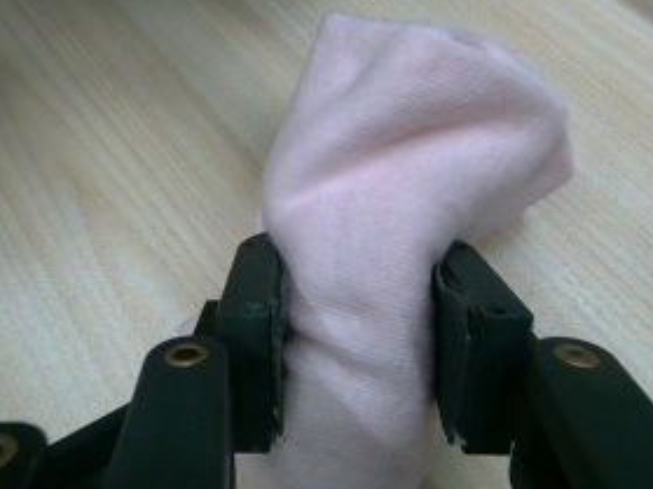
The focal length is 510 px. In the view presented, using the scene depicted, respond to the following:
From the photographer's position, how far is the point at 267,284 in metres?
0.07

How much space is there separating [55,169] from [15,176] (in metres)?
0.01

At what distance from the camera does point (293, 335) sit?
0.247ft

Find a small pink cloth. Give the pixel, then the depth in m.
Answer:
(410, 150), 0.074 m

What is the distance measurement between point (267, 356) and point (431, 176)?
3.4 centimetres

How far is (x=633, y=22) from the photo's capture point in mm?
135

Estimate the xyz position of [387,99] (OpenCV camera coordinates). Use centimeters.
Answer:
(0.8, -2.0, 7.1)

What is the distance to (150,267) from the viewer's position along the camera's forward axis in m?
0.12

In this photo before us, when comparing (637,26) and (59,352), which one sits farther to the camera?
(637,26)

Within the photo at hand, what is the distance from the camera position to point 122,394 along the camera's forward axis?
4.28 inches

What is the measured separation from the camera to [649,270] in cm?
11.4

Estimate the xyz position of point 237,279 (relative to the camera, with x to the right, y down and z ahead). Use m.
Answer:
(-0.013, 0.005, 0.074)

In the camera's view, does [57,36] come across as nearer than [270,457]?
No

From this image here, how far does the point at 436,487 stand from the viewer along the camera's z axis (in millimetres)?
101

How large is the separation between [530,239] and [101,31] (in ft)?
0.41

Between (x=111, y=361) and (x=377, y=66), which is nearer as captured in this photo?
(x=377, y=66)

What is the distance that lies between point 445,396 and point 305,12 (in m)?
0.11

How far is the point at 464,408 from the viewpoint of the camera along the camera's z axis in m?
0.07
